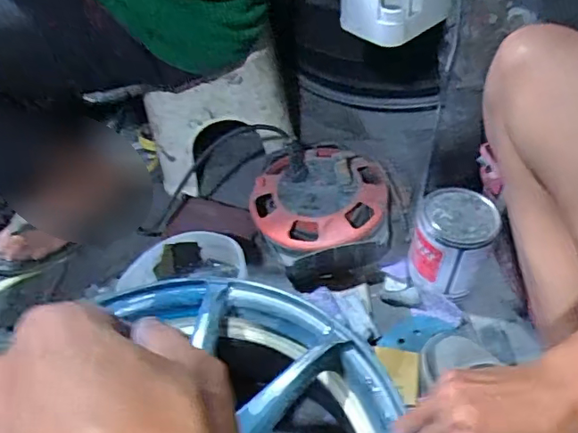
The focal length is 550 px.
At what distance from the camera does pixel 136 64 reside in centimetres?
73.8

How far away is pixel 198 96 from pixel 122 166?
19.3 centimetres

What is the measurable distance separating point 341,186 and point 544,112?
1.191ft

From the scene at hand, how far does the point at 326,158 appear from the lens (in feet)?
2.786

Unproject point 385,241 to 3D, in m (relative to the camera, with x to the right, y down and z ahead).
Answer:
(0.134, 0.034, 0.753)

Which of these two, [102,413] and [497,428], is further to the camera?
[497,428]

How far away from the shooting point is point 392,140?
984 mm

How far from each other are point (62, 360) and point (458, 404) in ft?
0.956

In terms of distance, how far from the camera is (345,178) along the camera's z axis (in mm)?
784

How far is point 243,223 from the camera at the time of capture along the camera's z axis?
0.846 m

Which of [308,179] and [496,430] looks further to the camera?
[308,179]

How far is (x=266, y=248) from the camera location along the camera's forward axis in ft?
2.654

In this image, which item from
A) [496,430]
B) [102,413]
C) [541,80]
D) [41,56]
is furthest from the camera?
[41,56]

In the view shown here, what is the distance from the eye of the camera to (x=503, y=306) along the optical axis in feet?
2.436

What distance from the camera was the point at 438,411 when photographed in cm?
38.0

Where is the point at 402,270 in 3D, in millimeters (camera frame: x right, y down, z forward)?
(159, 76, 762)

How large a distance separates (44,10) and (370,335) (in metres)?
0.555

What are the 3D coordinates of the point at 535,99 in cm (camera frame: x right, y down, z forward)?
(21.1, -10.1, 45.9)

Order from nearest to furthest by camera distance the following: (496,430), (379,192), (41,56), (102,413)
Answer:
(102,413), (496,430), (41,56), (379,192)

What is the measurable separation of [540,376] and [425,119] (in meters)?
0.685

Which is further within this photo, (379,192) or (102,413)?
(379,192)

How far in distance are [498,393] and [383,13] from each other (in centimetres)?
43.9

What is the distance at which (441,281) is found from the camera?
71.7cm
